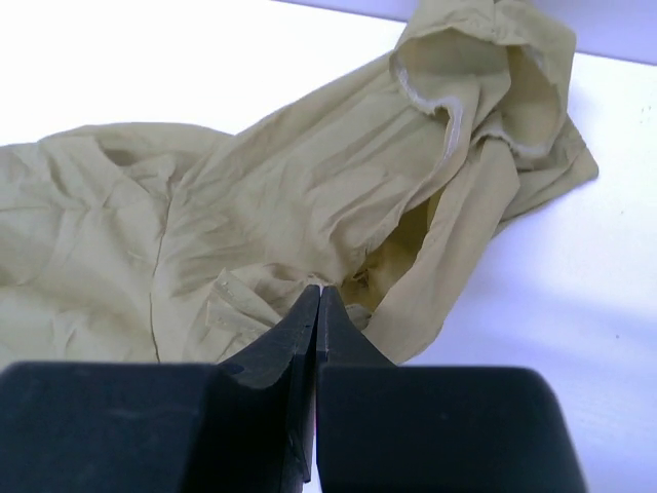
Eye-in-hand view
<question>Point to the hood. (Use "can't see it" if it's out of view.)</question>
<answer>(493, 92)</answer>
